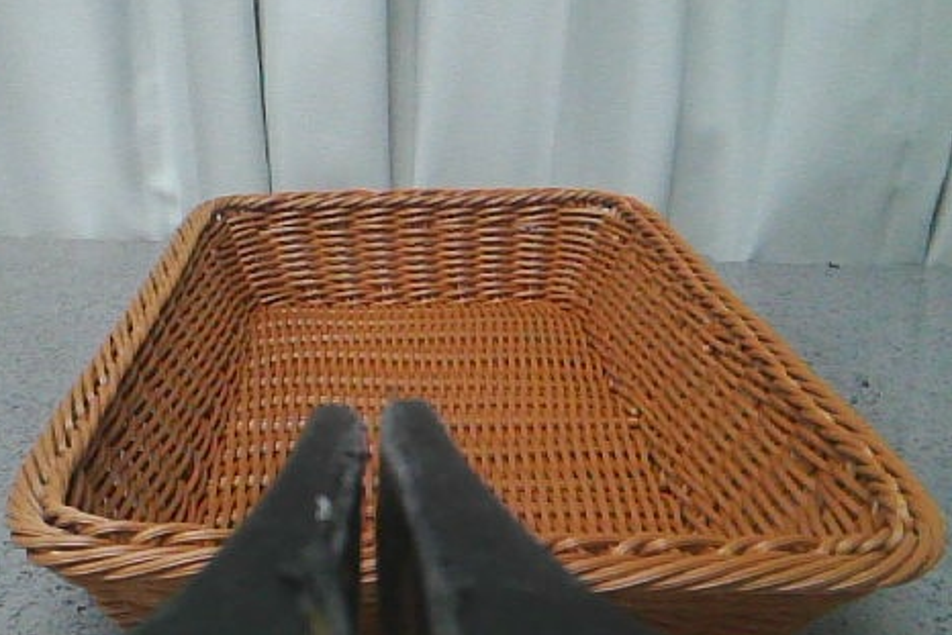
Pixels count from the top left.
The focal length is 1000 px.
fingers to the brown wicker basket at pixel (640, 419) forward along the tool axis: 260 mm
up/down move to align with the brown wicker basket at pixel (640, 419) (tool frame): down 142 mm
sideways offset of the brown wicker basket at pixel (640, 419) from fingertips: right 115 mm
